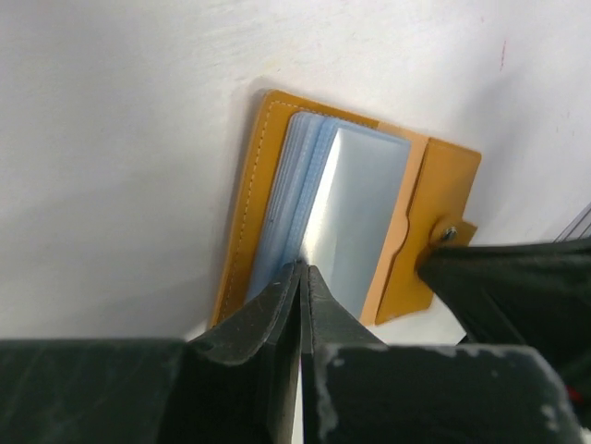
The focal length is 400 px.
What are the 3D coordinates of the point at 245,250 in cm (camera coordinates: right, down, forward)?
(-1.8, 1.0, 14.9)

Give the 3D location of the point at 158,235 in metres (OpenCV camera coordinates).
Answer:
(-0.043, 0.004, 0.129)

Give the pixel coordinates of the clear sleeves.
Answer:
[363,204]

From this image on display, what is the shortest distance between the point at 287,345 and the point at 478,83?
192 mm

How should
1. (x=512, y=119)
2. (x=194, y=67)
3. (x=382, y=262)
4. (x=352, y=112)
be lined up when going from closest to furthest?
(x=194, y=67), (x=352, y=112), (x=382, y=262), (x=512, y=119)

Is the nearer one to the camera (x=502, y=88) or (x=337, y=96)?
(x=337, y=96)

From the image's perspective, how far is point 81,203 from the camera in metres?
0.11

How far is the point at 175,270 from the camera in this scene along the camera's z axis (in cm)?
13.7

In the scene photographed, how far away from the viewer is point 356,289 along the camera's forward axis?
0.623ft

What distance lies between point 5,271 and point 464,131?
0.22 meters

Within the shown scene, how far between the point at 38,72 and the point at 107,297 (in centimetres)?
6.5

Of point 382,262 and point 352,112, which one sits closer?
point 352,112

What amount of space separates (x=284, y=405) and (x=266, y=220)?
0.07 meters

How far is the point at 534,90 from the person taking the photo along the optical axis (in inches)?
10.35

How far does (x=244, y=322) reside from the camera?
8.9 cm

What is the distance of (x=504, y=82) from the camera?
0.23 metres

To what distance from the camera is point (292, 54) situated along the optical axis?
139 mm

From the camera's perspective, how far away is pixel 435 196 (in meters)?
0.21
